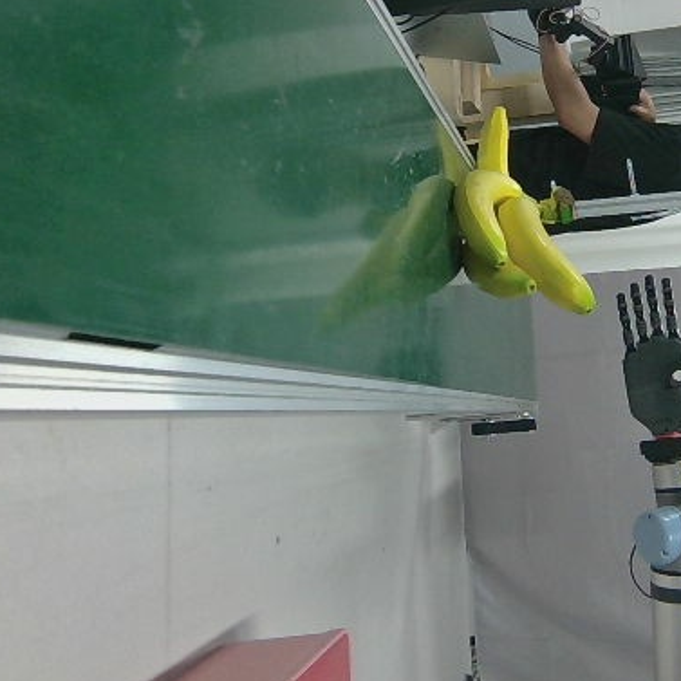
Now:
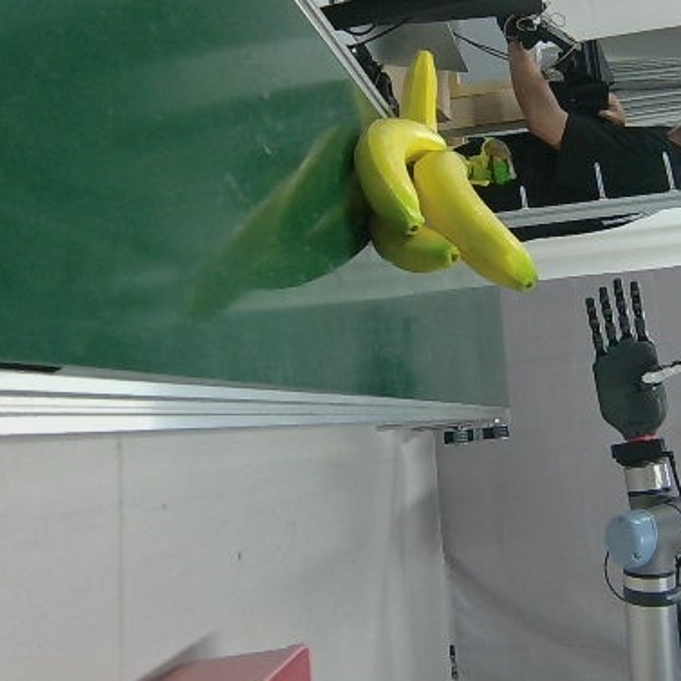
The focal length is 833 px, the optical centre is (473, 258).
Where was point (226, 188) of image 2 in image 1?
[298, 173]
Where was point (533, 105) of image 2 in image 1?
[564, 99]
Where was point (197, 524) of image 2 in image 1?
[239, 507]
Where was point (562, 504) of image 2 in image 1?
[587, 499]
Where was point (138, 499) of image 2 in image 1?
[184, 480]
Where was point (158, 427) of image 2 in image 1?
[231, 407]
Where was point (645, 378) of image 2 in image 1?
[676, 376]
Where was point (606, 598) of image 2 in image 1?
[630, 594]
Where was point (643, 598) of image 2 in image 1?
[670, 595]
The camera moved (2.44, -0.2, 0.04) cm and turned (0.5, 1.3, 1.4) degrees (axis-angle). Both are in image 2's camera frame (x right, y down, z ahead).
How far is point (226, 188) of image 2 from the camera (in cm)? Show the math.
In image 1: (298, 173)
Lens distortion: small
Corrected for the turn = (298, 173) rotated by (-0.5, -1.3, -1.4) degrees = (276, 184)
Parallax in x = 276 − 226 = 50 px
Pixels from centre = 276 − 473 = -197 px
Depth = (focal length × move right − pixels from centre × move ahead) ÷ parallax = (833 × 2.44 − (-197) × 0.04) ÷ 50 = (2032.52 − (-7.88)) ÷ 50 = 2040.4 ÷ 50 = 40.8 cm
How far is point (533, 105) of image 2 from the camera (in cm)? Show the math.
In image 1: (564, 99)
Lens distortion: small
Corrected for the turn = (564, 99) rotated by (-0.5, -1.3, -1.4) degrees = (541, 105)
Parallax in x = 541 − 533 = 8 px, too small to triangulate
Depth ≈ 204.6 cm
